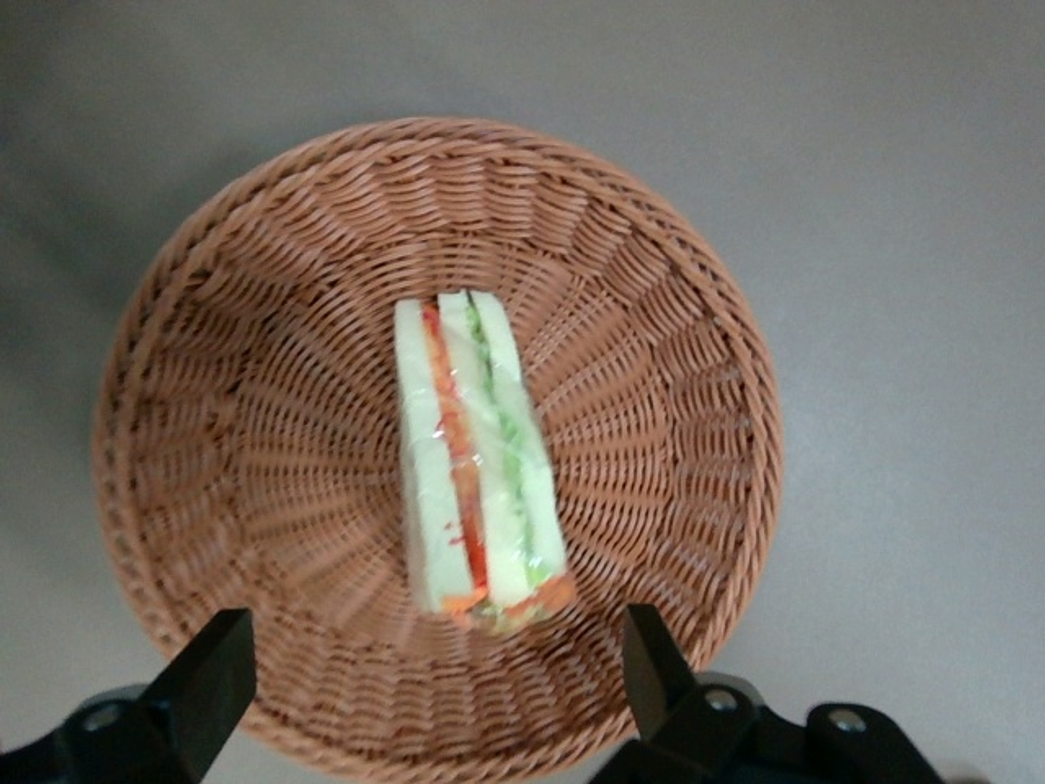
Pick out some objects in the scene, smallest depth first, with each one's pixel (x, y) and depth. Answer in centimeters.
1. wrapped sandwich: [485, 547], 20.0 cm
2. brown wicker basket: [245, 436], 30.3 cm

